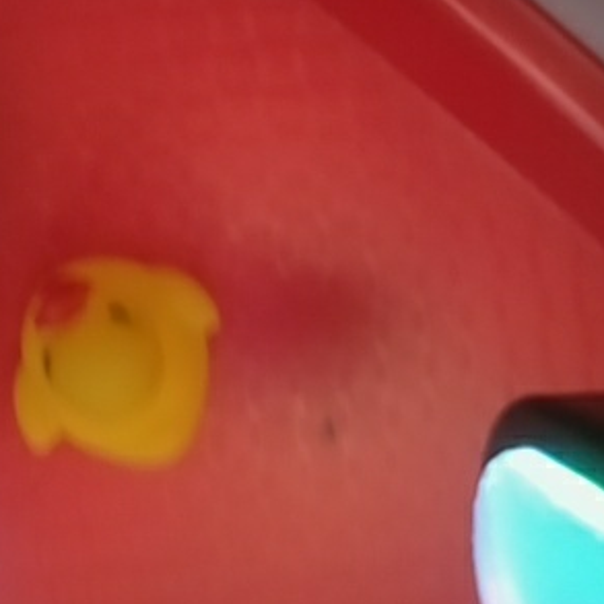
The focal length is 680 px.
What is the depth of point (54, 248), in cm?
12.8
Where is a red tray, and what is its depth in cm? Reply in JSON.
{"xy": [11, 3], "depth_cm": 12.7}
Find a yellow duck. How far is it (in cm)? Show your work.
Location: (116, 334)
Endpoints: (21, 347), (207, 374)
Size in the image = sqrt((207 - 21)^2 + (374 - 347)^2) = 188 px
Real size ≈ 3.4 cm
Distance = focal length * real size / size in the image = 680 * 3.4 / 188 = 12.3 cm
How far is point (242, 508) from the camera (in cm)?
13.0
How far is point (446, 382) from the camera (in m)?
0.13
